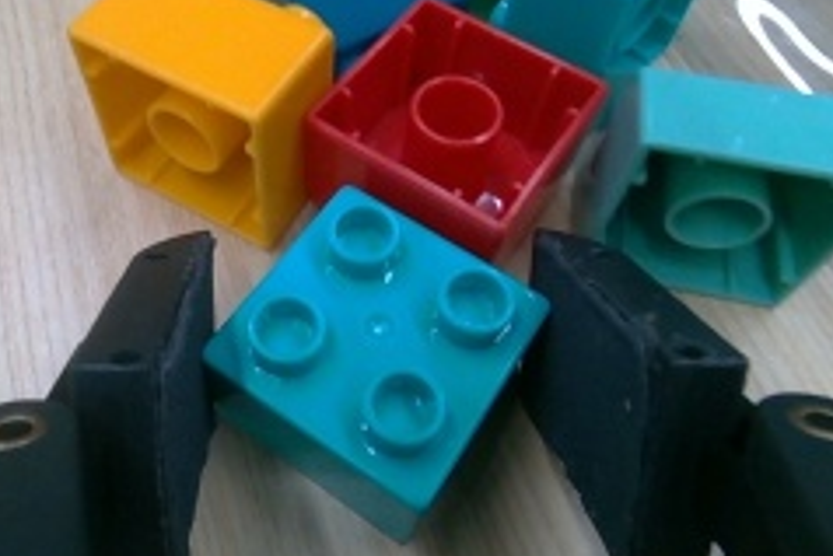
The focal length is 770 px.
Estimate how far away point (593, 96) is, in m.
0.105
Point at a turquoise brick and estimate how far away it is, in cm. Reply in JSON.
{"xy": [365, 351], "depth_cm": 8.0}
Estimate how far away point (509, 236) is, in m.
0.087
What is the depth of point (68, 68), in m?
0.141
